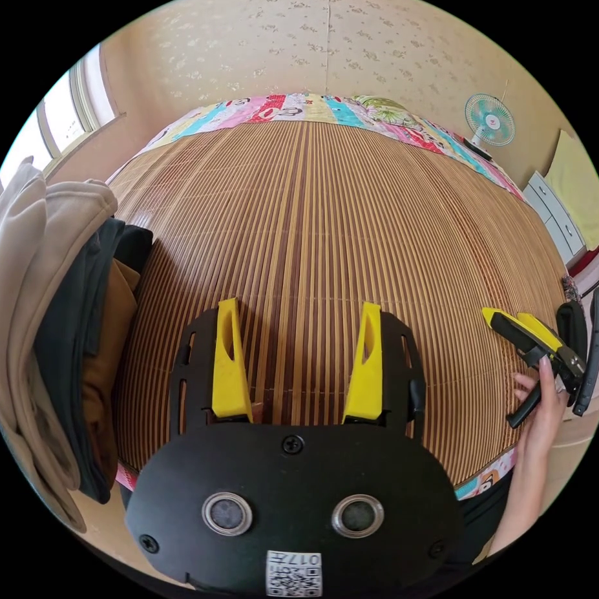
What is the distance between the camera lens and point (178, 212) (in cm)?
23.2

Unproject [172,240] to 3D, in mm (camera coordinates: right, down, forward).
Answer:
(-177, -82, 210)

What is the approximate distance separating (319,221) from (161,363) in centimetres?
24.6

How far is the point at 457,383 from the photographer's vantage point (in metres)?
0.142

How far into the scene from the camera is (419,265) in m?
0.199

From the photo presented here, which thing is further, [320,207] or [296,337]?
[320,207]

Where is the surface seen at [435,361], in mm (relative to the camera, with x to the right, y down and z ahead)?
(143, 64, 153)

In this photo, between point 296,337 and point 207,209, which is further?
point 207,209

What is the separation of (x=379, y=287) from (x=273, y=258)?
0.119 meters

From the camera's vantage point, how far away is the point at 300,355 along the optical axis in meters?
0.157

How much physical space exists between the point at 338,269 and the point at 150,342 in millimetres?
224

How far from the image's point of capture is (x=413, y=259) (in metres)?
0.202

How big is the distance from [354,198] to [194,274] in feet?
0.790

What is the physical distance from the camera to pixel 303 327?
16.7 centimetres

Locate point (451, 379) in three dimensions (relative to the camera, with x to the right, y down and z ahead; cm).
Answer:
(16.4, 8.5, 14.4)

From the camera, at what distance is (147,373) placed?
0.147 meters

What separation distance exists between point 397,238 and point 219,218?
0.793ft

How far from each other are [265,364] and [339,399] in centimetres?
7.2

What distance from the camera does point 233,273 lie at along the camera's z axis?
18.9 cm

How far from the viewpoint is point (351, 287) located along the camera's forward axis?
18.4 cm
